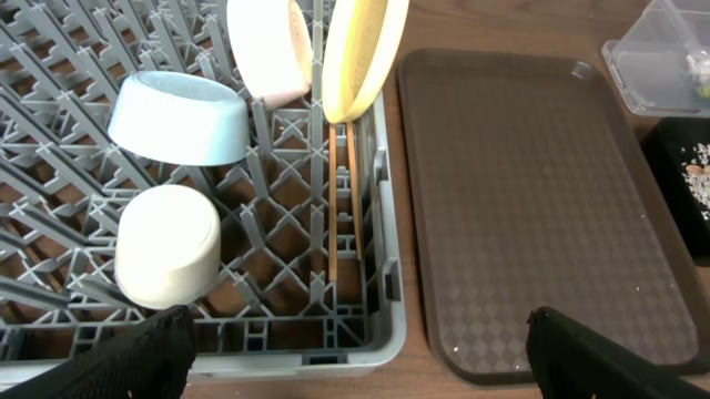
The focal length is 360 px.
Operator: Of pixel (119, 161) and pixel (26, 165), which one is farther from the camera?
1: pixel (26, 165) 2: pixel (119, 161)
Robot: 1
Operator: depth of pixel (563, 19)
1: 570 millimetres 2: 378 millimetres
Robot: 1
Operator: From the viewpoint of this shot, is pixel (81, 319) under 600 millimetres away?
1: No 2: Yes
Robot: 2
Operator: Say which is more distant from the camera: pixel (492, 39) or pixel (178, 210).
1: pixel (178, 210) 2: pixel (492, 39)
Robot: 2
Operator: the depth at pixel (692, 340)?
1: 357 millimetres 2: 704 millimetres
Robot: 1
